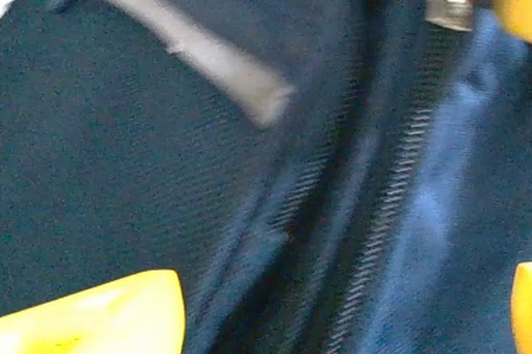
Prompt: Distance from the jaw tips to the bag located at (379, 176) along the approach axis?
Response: 2.3 cm ahead.

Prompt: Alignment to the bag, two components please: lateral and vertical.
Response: Roughly 0.7 cm to the right and 0.9 cm up.

